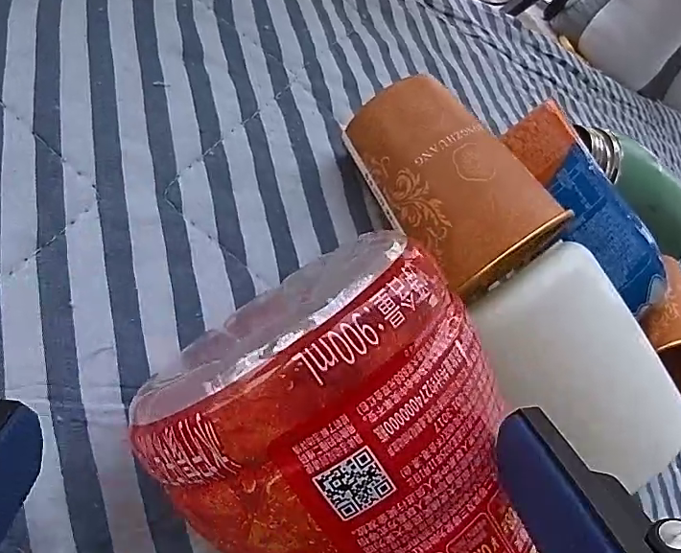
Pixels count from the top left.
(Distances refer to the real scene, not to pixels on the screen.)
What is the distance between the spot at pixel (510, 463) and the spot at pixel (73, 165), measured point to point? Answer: 16.0 cm
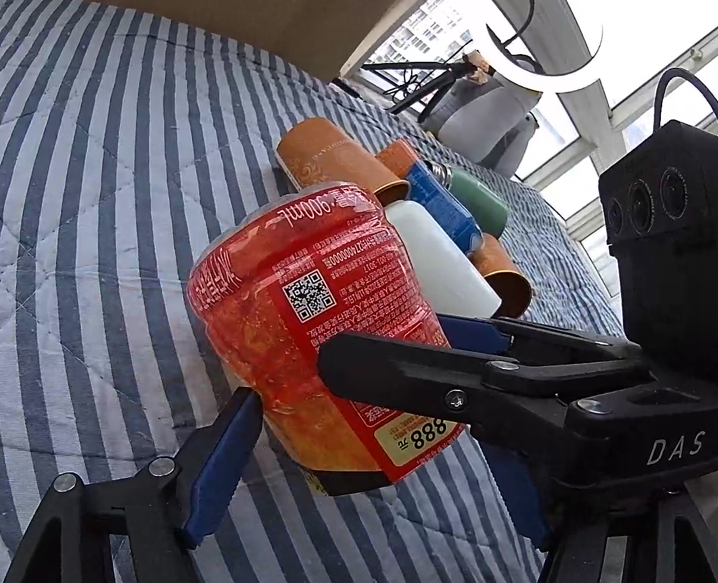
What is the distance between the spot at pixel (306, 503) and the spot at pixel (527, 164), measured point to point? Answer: 128.6 cm
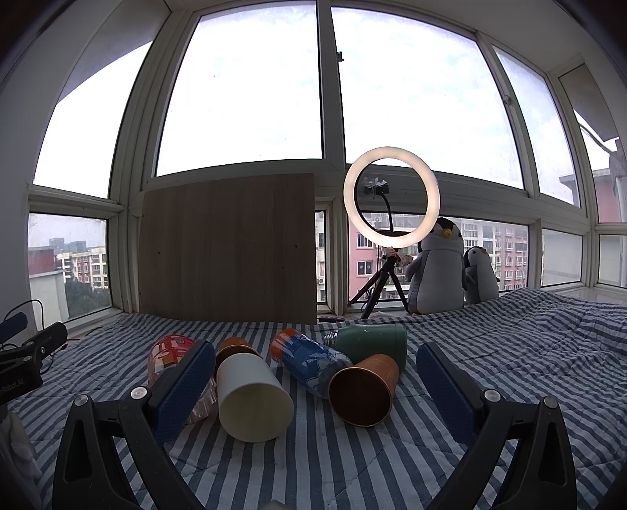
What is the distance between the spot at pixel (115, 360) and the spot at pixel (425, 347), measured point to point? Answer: 49.7 cm
